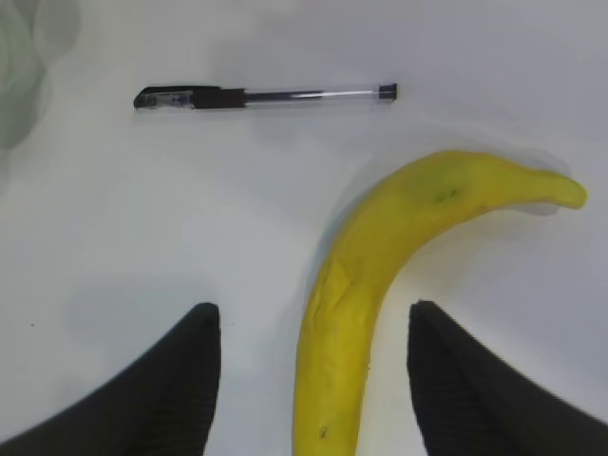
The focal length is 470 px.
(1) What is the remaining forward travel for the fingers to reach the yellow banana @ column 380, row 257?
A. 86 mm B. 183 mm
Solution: A
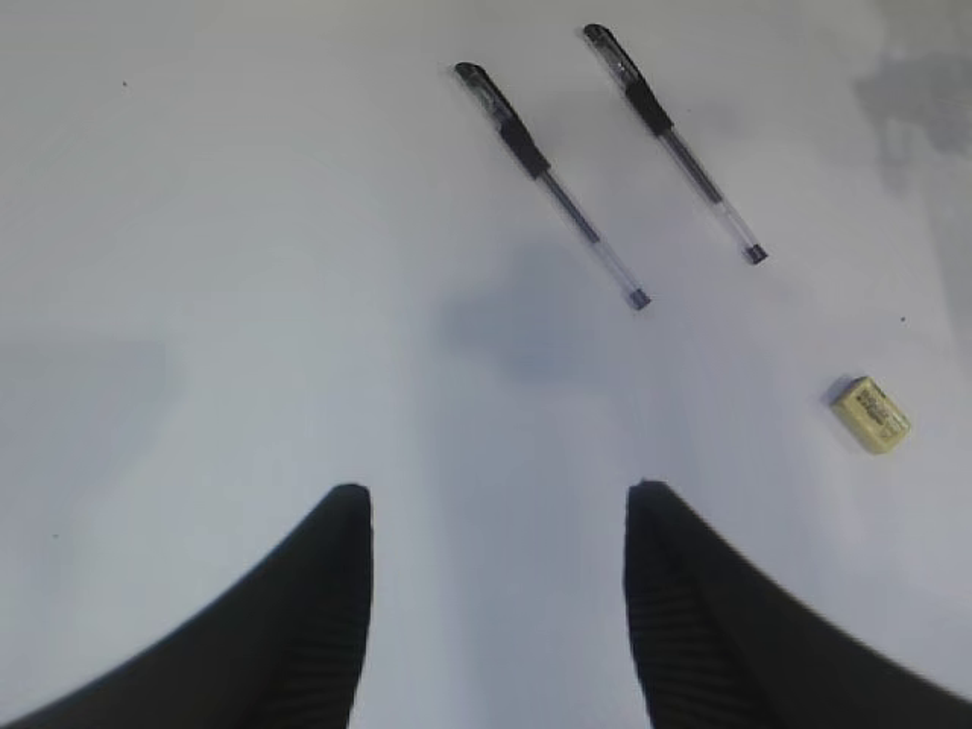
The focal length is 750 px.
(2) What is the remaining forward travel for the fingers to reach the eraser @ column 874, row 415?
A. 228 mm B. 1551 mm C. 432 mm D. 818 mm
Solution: A
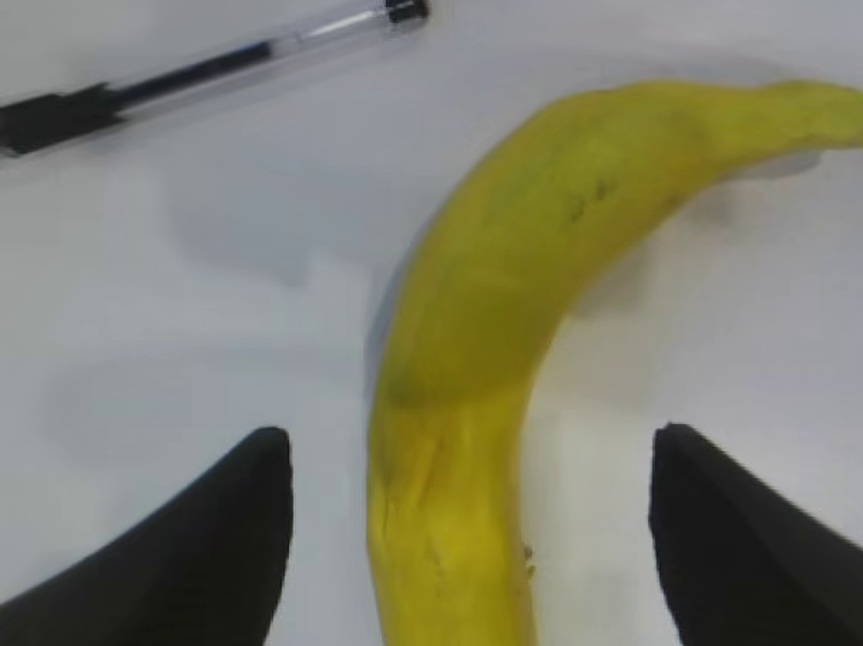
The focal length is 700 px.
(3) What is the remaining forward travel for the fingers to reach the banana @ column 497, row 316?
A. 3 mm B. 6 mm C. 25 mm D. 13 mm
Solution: C
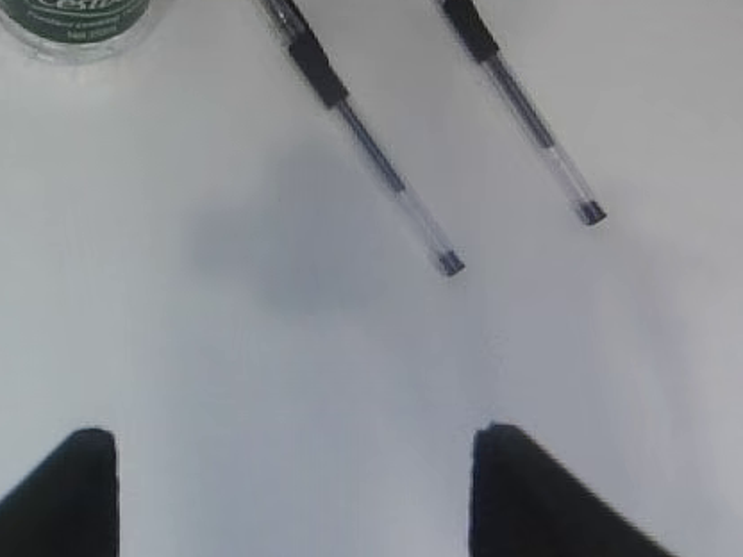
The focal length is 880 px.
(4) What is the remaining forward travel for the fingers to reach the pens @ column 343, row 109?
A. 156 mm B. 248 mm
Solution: B
